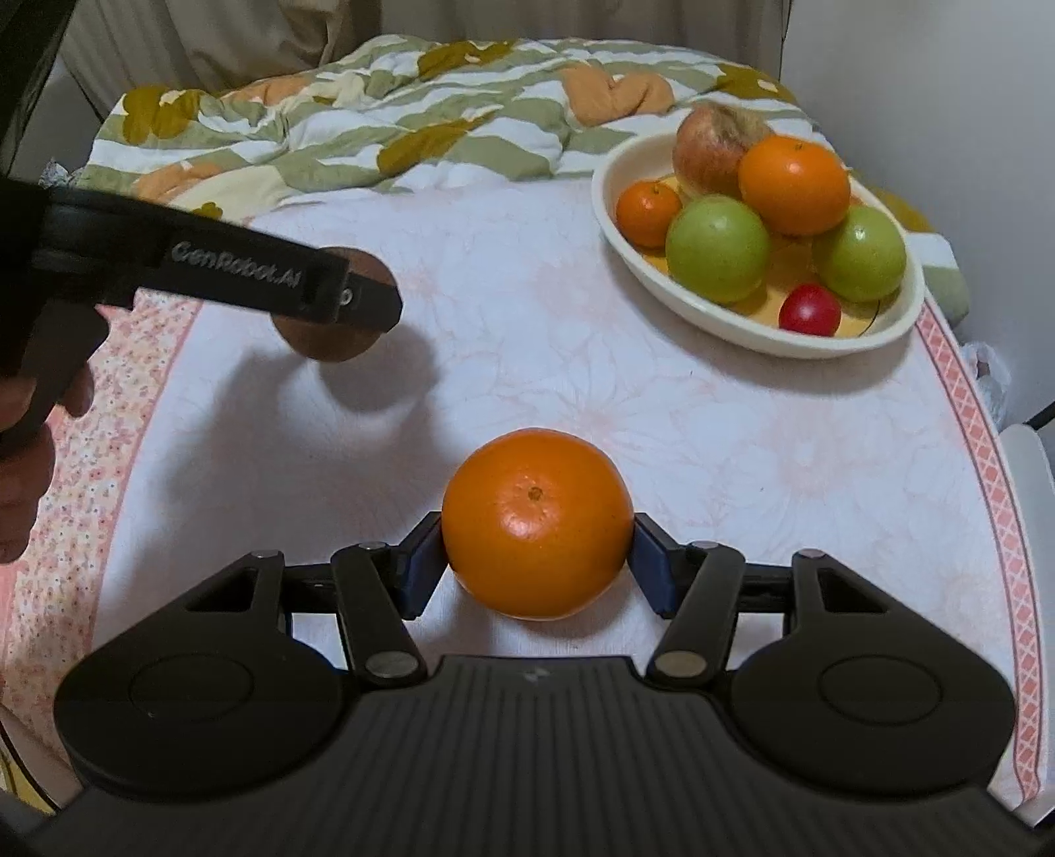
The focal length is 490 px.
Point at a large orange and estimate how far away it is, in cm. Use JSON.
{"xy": [536, 519], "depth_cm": 11.5}
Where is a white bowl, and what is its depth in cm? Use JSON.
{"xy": [639, 159], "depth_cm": 27.7}
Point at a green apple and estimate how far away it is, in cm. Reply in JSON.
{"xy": [716, 242], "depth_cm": 20.7}
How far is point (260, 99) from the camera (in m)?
0.791
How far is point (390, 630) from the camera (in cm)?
6.7
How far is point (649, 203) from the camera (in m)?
0.237
